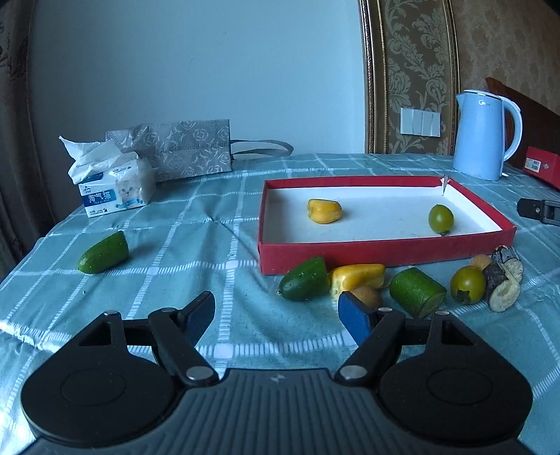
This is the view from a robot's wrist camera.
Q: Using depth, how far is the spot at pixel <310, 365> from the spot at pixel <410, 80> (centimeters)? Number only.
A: 88.7
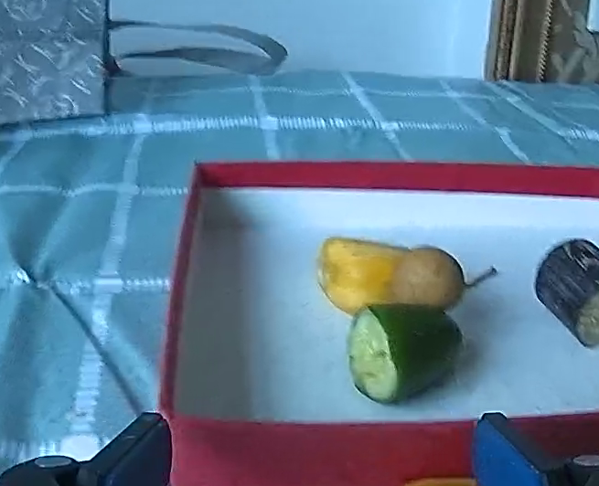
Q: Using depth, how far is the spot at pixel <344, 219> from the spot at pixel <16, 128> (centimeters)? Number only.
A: 27.4
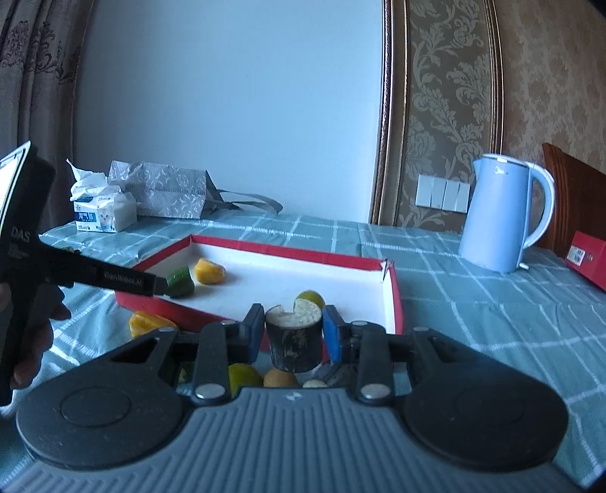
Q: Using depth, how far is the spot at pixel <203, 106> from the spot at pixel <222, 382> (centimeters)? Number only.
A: 93.7
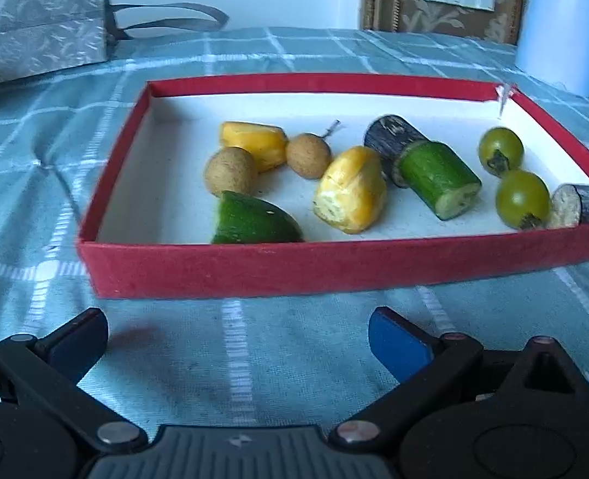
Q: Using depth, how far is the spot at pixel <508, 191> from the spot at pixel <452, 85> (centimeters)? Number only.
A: 15.4
